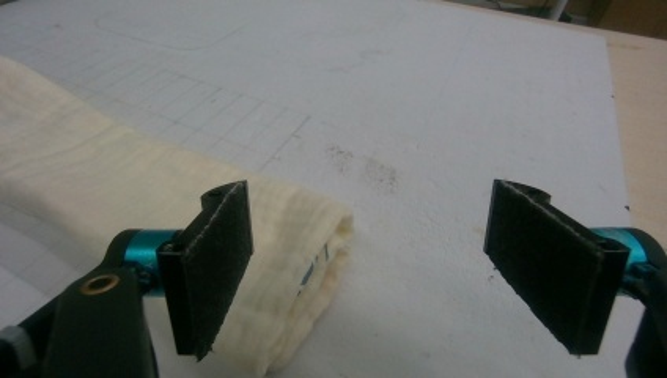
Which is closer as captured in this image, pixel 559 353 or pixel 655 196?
pixel 559 353

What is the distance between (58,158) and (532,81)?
13.04 inches

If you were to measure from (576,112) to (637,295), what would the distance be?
0.233m

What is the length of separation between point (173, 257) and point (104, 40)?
344mm

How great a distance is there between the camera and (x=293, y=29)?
1.107 feet

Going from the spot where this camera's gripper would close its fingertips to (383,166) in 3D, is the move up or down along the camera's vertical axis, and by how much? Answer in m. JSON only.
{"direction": "up", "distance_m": 0.020}

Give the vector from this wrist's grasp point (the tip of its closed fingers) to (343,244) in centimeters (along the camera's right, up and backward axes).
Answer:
(-0.4, -1.9, -4.3)

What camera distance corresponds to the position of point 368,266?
16.0 centimetres

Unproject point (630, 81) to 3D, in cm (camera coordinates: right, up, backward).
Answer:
(24.8, 9.0, -28.4)

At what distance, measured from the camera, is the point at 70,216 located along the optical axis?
0.475 feet

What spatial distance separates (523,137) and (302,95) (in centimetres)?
15.7

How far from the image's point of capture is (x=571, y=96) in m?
0.265

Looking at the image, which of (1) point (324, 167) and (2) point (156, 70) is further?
(2) point (156, 70)

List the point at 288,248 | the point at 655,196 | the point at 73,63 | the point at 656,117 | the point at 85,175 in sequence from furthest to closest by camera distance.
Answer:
the point at 73,63, the point at 656,117, the point at 655,196, the point at 85,175, the point at 288,248

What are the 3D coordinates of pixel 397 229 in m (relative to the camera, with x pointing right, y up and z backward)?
(0.033, -0.021, -0.175)

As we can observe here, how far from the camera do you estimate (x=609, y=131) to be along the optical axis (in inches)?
9.25

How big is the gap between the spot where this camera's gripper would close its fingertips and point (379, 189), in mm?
83

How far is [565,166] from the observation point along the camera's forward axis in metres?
0.210

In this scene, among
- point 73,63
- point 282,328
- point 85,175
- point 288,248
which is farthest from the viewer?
point 73,63

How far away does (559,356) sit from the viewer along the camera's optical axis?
5.32 inches

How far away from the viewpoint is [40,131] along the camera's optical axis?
0.194 m

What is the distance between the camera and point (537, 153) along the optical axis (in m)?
0.218

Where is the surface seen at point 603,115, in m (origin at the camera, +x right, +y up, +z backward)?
(0.198, 0.053, -0.248)

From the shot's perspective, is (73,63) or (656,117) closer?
(656,117)

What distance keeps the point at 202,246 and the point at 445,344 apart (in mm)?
110

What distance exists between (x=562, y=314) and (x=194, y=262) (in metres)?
0.079

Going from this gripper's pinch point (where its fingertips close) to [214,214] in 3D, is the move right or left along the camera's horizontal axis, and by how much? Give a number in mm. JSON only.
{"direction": "left", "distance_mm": 37}
